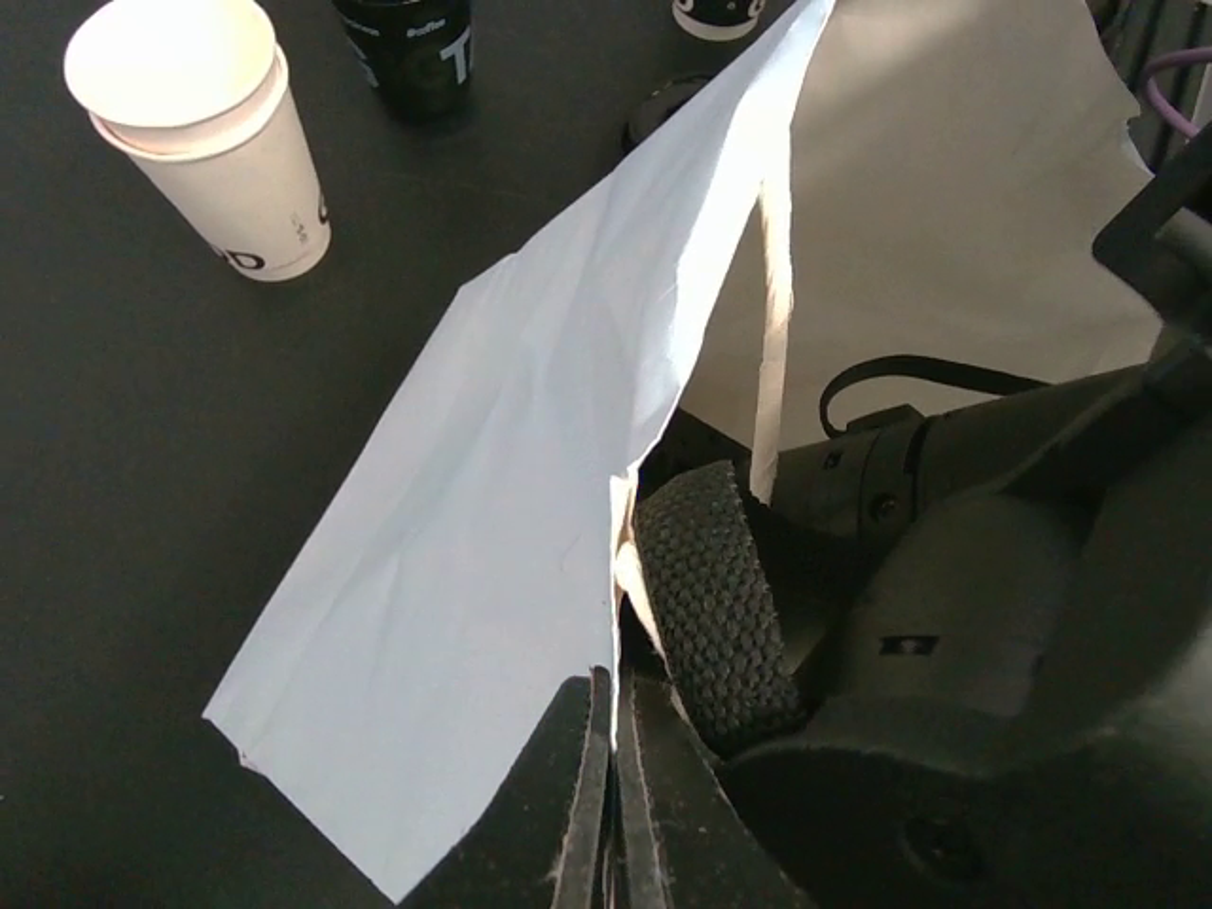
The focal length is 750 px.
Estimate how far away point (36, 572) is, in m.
0.358
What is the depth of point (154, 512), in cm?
37.1
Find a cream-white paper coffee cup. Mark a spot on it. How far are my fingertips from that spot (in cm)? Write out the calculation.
Where the fingertips would meet: at (613, 716), depth ≈ 9.6 cm
Cream-white paper coffee cup: at (203, 114), depth ≈ 30.9 cm
Forward = object depth - fingertip depth = 30.9 - 9.6 = 21.3 cm
Right of the fingertips ≈ -17.1 cm
Down from the fingertips ≈ -17.9 cm
Total distance = √(forward² + right² + down²) = √(21.3² + (-17.1)² + (-17.9)²) = 32.7 cm
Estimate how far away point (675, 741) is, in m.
0.072
